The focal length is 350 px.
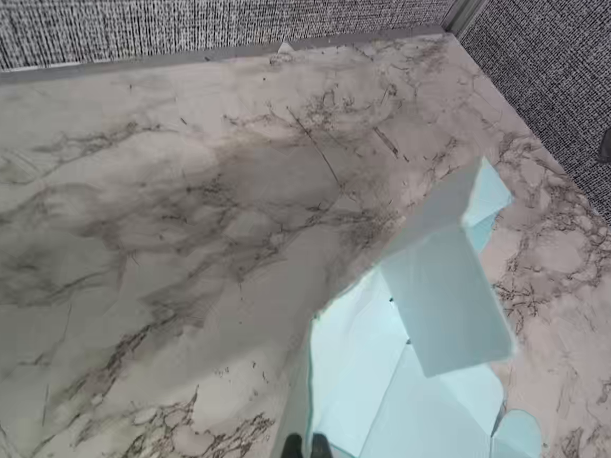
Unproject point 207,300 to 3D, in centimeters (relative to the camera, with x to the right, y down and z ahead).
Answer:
(-7.4, 5.2, 26.6)

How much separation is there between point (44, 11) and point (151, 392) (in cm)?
30.8

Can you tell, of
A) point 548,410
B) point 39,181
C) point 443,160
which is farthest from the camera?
point 443,160

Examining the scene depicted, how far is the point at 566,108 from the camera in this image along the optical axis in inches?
22.89

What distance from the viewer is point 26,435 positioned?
0.194 meters

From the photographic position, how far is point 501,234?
1.386ft

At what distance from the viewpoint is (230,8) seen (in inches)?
15.96

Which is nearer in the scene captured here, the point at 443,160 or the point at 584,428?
the point at 584,428

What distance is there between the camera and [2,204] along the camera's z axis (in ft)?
0.815

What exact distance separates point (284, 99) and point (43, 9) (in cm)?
22.2

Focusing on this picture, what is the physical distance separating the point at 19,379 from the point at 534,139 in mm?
662

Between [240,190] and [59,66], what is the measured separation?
20.0 centimetres

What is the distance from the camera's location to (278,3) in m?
0.437

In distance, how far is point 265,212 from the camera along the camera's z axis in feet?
1.054

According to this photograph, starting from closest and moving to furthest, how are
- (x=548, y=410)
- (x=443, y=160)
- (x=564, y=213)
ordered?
(x=548, y=410) → (x=443, y=160) → (x=564, y=213)

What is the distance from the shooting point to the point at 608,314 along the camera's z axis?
42.4 cm

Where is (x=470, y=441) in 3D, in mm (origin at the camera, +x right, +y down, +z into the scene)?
(127, 153, 262)

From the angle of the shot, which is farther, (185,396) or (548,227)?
(548,227)

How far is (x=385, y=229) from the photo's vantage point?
36.2 cm

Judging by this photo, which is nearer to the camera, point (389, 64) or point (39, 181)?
point (39, 181)

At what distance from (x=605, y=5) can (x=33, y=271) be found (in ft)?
2.409

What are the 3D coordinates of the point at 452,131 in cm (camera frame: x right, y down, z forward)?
(19.8, -12.1, 48.7)

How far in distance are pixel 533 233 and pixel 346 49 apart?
326 mm
